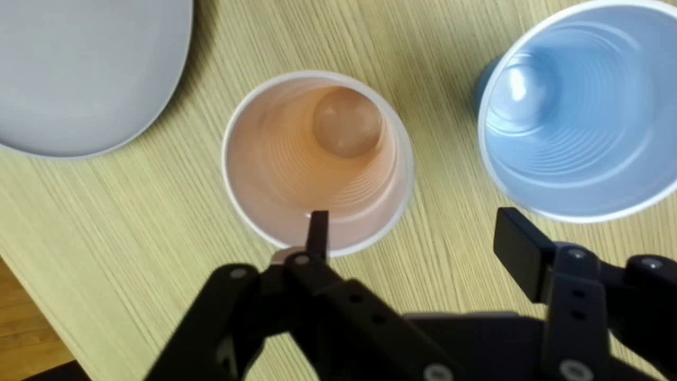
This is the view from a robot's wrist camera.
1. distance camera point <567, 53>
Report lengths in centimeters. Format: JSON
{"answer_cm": 22.5}
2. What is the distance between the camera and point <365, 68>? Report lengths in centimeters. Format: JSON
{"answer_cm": 27.4}
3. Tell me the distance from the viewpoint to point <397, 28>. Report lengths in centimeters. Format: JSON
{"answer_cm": 26.3}
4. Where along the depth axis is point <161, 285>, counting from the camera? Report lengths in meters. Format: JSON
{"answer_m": 0.352}
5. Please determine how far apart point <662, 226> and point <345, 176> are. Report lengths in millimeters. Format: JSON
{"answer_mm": 230}
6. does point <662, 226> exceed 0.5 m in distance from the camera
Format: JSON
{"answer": false}
